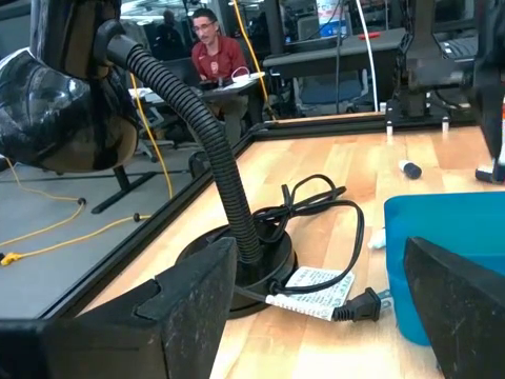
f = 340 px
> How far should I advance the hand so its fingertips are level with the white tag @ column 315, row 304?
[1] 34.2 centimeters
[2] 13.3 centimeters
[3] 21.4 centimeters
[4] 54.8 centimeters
2
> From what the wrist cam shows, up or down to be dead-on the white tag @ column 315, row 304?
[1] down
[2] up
1
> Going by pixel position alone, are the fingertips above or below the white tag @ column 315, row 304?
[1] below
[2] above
2
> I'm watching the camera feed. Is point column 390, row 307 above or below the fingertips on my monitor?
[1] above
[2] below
2
